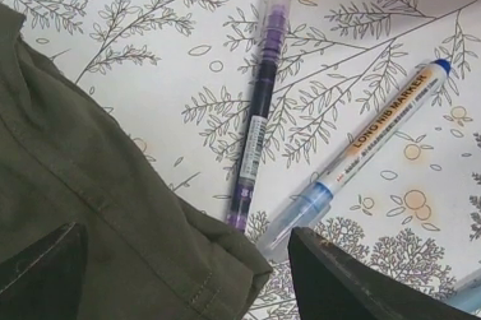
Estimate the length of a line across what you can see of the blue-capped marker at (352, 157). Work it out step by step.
True size ≈ 13.2 cm
Opposite edges: (264, 255), (442, 60)
Size in pixels = √((442 - 264)² + (255 - 60)²) = 264 px
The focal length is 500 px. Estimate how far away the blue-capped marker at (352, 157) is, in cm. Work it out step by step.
Distance = focal length × true size / size in pixels = 500 × 13.2 / 264 = 25.0 cm
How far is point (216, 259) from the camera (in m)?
0.206
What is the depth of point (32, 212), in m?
0.198
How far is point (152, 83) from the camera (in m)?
0.242
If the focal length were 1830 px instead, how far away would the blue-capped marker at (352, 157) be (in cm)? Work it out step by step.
Distance = focal length × true size / size in pixels = 1830 × 13.2 / 264 = 91.5 cm
